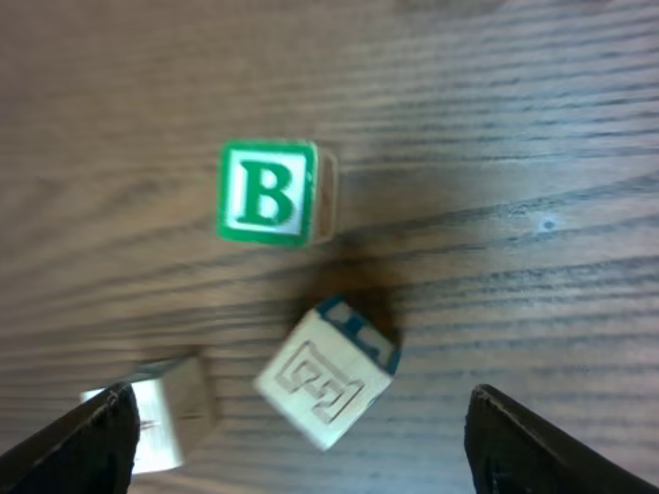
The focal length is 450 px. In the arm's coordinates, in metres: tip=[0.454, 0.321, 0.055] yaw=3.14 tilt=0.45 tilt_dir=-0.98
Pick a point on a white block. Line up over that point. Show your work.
White block: at (323, 379)
Spot straight below the gripper: (329, 361)
Gap right in the picture ≈ -0.002 m
Gap up in the picture ≈ -0.005 m
Picture right, in the arm's axes = (cos(yaw), sin(yaw)) = (cos(3.14), sin(3.14)) = (-1.000, 0.002)
Picture up, in the arm's axes = (-sin(yaw), cos(yaw)) = (-0.002, -1.000)
Move = gap right × picture right + gap up × picture up = -0.002 × (-1.000, 0.002) + (-0.005) × (-0.002, -1.000) = (0.002, 0.005) m
Target = tip + move = (0.454, 0.321) + (0.002, 0.005) = (0.456, 0.326) m
Distance to move = √(0.002² + 0.005²) = 0.005 m
Lined up already (within 0.02 m)? 0.005 < 0.02, so yes
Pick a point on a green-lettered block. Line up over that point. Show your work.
Green-lettered block: at (278, 192)
Spot straight below the gripper: (329, 361)
Gap right in the picture ≈ -0.015 m
Gap up in the picture ≈ 0.048 m
Picture right, in the arm's axes = (cos(yaw), sin(yaw)) = (cos(3.14), sin(3.14)) = (-1.000, 0.002)
Picture up, in the arm's axes = (-sin(yaw), cos(yaw)) = (-0.002, -1.000)
Move = gap right × picture right + gap up × picture up = -0.015 × (-1.000, 0.002) + 0.048 × (-0.002, -1.000) = (0.015, -0.048) m
Target = tip + move = (0.454, 0.321) + (0.015, -0.048) = (0.469, 0.273) m
Distance to move = √(0.015² + (-0.048)²) = 0.050 m
Lined up already (within 0.02 m)? 0.050 ≥ 0.02, so no
